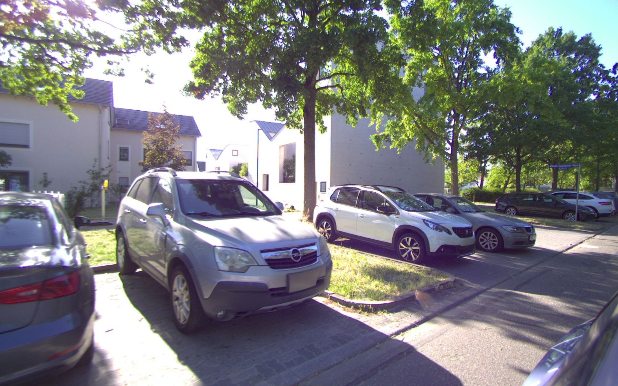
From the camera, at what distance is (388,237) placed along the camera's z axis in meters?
7.02

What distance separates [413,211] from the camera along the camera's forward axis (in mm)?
6679

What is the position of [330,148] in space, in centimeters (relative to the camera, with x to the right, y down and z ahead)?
(231, -355, 2882)

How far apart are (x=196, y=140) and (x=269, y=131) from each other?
37.4 feet

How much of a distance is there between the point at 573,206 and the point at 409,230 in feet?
49.5

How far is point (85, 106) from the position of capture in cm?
2165

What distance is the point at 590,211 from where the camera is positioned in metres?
15.8

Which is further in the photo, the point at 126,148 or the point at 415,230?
the point at 126,148

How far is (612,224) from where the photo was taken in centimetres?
1507

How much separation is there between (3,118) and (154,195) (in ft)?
74.0

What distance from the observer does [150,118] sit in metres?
25.3

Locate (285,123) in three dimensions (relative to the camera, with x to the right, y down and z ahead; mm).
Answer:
(-923, -3041, 15393)

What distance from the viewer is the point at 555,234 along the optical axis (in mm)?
11368

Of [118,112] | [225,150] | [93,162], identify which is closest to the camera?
[93,162]

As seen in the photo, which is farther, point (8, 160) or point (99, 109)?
point (99, 109)

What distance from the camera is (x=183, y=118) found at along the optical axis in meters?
37.2

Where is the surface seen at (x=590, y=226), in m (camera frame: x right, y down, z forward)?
(12.28, 1.55, 13.72)

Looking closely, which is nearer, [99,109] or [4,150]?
[4,150]

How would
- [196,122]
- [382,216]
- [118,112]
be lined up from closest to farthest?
[382,216] < [118,112] < [196,122]

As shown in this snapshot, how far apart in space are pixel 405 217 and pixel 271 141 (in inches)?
1370

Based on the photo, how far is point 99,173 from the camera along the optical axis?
21.8m

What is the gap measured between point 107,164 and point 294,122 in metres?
19.3

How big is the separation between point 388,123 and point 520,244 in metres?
14.3
